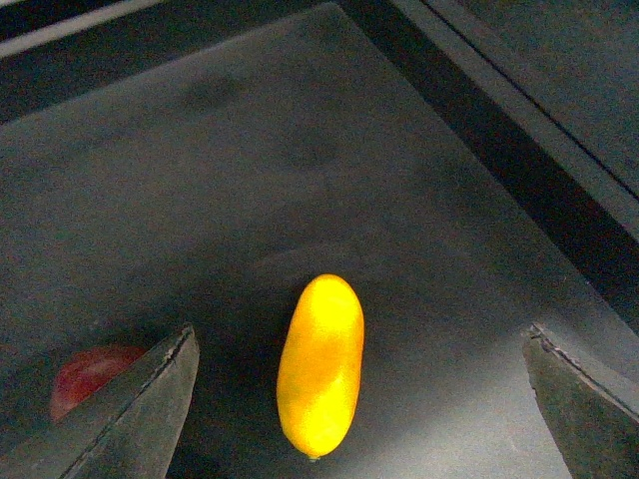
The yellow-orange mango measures 5.6 cm across.
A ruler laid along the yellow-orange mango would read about 12.3 cm.
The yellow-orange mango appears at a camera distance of 25.6 cm.
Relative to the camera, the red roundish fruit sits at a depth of 26.1 cm.
